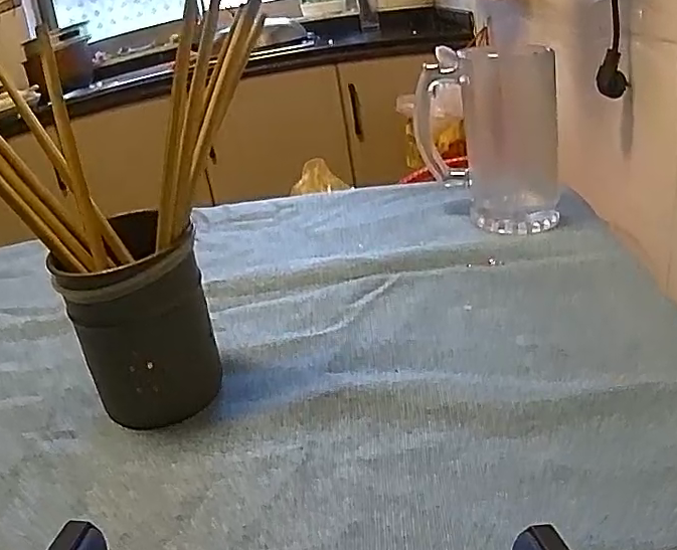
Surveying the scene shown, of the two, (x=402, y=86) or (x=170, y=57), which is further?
(x=170, y=57)

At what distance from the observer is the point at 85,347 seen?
30.9 centimetres

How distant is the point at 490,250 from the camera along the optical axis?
46.7cm

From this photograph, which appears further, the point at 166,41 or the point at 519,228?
the point at 166,41

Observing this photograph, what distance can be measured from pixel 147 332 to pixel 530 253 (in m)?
0.29

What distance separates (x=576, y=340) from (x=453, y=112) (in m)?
0.97

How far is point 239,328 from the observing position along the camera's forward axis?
0.41 meters

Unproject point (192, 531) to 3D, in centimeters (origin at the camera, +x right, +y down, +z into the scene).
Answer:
(-6.5, 11.3, 25.2)

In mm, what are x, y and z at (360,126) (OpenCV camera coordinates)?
(56, -368, 1492)

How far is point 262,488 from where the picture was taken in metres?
0.27

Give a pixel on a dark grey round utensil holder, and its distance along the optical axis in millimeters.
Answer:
(149,339), 300 millimeters

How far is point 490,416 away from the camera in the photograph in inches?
11.78

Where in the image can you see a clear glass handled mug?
(506, 143)

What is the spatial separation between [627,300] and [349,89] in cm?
117.9

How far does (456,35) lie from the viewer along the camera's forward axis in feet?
4.56

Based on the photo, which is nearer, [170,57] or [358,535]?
[358,535]

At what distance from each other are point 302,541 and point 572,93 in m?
0.78

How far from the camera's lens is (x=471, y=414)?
0.30 m

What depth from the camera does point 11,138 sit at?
148.4 centimetres
